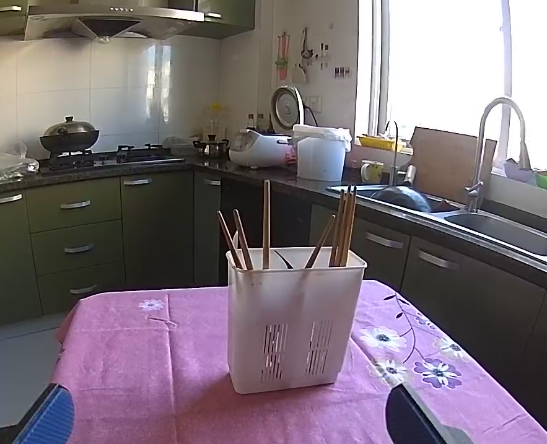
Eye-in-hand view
Relative to the camera, the spot at pixel x=337, y=303 sits at a depth of 0.40 metres.
The distance from the camera to the spot at pixel x=476, y=322 is 0.84 metres.
In camera coordinates, the white holder at x=297, y=319 has a depth of 0.39 metres.
Of the spot at pixel x=383, y=136 and the spot at pixel x=168, y=140, the more remote from the camera is the spot at pixel x=168, y=140.
The distance between the camera and the spot at pixel x=160, y=44 comes out to 2.23 metres.
The camera is separated from the spot at pixel x=298, y=148 by 1.55 metres.
